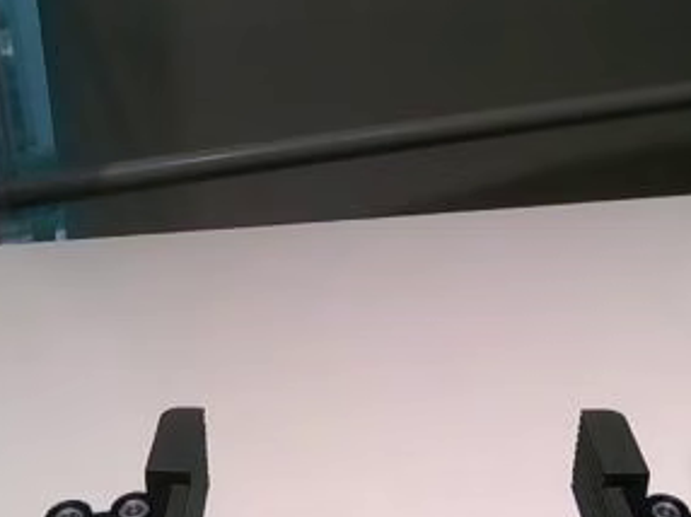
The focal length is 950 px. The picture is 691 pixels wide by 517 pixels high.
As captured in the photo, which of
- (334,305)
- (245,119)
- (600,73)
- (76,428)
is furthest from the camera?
(600,73)

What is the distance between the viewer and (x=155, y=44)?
918 mm

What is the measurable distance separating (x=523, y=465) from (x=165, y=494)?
0.720 ft

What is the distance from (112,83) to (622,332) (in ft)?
2.121

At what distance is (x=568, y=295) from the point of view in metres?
0.455

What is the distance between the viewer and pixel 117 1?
89.1 cm

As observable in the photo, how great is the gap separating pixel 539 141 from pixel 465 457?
786 mm

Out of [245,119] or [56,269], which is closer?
[56,269]

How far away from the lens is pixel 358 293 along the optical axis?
464 mm

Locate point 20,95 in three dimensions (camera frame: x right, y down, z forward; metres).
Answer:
(-0.319, -0.161, 0.917)

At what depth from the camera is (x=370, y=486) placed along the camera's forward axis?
0.339 m

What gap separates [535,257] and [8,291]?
0.883 ft

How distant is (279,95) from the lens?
97.3 centimetres

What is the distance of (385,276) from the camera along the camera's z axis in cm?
47.9

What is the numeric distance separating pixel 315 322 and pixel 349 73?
0.585 metres

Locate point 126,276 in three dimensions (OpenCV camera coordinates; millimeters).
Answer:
(-112, 9, 488)

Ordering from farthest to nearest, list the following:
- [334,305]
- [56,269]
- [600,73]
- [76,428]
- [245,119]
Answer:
[600,73] > [245,119] > [56,269] > [334,305] > [76,428]

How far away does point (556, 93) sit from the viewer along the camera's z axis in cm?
105.5

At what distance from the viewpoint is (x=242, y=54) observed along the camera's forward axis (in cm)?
94.3

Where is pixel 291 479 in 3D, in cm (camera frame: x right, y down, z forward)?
(-1.9, 7.8, 34.4)

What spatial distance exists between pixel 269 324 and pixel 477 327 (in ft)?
0.311

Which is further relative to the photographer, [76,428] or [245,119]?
[245,119]

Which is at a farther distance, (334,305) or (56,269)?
(56,269)
